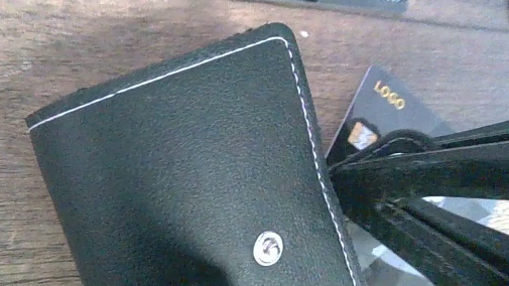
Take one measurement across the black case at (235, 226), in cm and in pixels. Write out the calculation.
Physical size ≈ 6.7 cm
Endpoints: (81, 273), (335, 197)
Apparent size = √((335 − 81)² + (273 − 197)²) = 265 px
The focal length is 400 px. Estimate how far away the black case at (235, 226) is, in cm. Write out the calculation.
Distance from the camera = focal length × physical size ÷ apparent size = 400 × 6.7 ÷ 265 = 10.1 cm
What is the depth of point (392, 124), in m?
0.148
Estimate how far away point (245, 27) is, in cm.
12.6
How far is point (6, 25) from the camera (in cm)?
10.5
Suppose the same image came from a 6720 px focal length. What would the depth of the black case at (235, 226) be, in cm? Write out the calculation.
Distance from the camera = focal length × physical size ÷ apparent size = 6720 × 6.7 ÷ 265 = 169.9 cm
